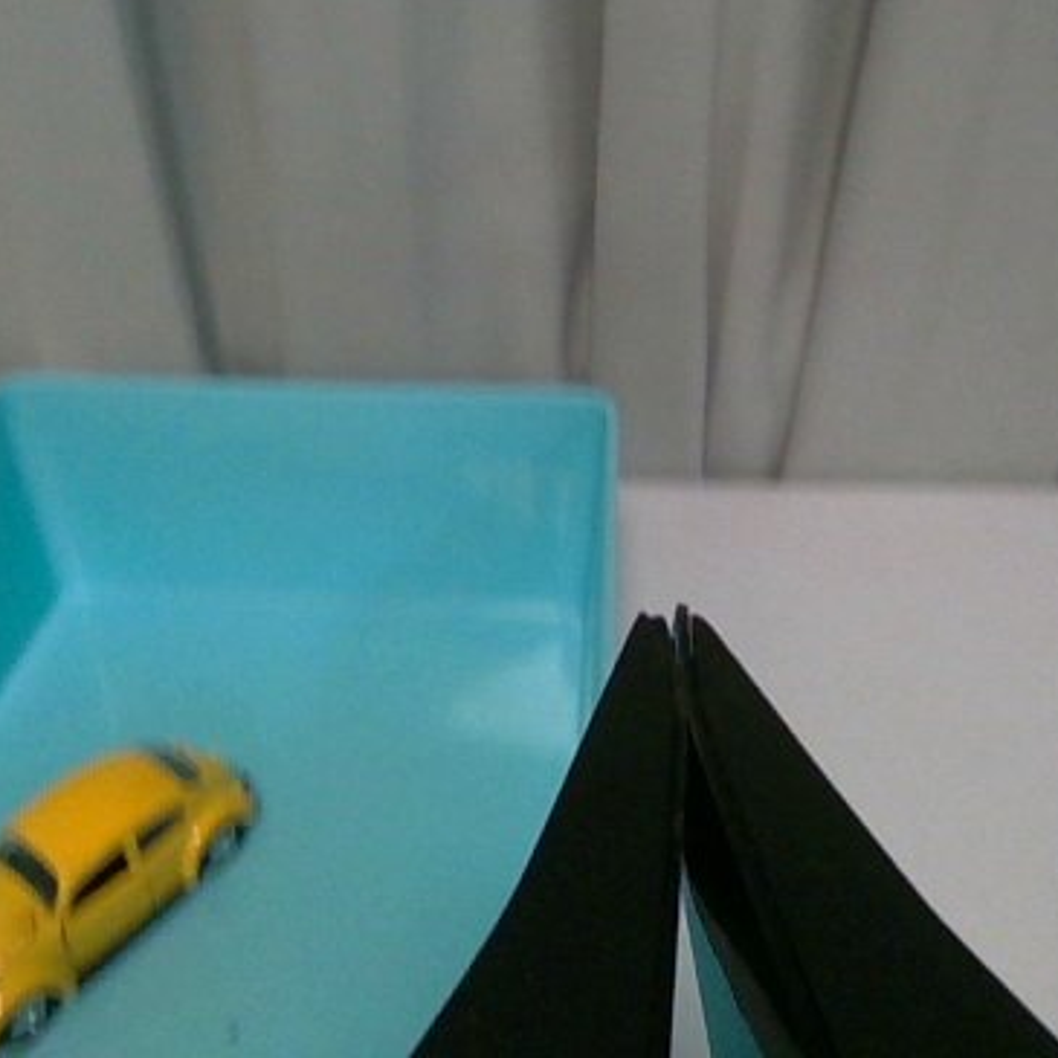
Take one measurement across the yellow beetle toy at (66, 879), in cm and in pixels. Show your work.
True span ≈ 4.8 cm
Opposite edges: (13, 821), (124, 944)
Span in pixels = √((124 - 13)² + (944 - 821)²) = 166 px
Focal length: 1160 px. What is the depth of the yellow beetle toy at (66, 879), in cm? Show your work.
Distance = focal length × true span / span in pixels = 1160 × 4.8 / 166 = 33.5 cm
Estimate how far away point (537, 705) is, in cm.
43.0
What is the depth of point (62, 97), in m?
0.429
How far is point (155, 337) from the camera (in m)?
0.492
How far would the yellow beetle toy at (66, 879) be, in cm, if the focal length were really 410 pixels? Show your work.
Distance = focal length × true span / span in pixels = 410 × 4.8 / 166 = 11.9 cm
